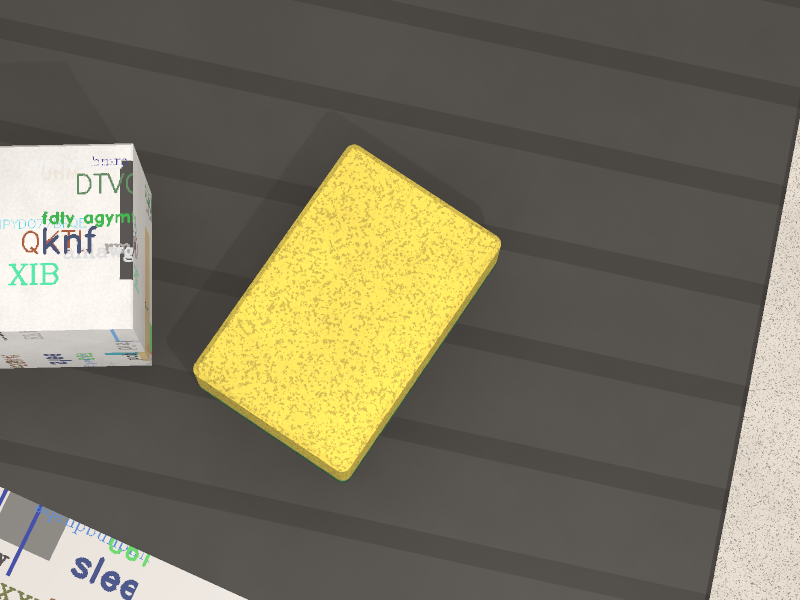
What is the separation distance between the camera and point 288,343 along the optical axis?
81.8 centimetres

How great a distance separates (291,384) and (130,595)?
0.10m

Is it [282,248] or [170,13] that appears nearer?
[282,248]

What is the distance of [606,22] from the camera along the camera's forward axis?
882 millimetres

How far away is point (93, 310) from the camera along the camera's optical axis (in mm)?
780

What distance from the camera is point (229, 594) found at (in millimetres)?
833

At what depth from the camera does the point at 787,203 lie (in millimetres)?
1707

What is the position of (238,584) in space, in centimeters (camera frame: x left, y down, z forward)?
(6.0, 10.6, 83.4)

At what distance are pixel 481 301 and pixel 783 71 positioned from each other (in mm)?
151

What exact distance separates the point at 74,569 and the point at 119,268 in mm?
124

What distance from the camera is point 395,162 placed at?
869 mm

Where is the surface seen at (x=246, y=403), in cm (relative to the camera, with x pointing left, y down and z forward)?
(5.6, 3.8, 81.4)

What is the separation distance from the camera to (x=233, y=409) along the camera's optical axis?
33.16 inches

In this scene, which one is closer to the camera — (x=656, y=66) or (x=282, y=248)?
(x=282, y=248)

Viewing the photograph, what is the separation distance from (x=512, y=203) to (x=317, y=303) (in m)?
0.09

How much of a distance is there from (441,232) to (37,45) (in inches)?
7.11

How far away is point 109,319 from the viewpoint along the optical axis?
0.78 m

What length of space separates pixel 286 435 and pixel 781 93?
240 mm

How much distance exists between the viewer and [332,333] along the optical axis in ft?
2.69

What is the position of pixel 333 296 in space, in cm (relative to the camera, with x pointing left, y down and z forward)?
(2.4, -0.1, 82.2)
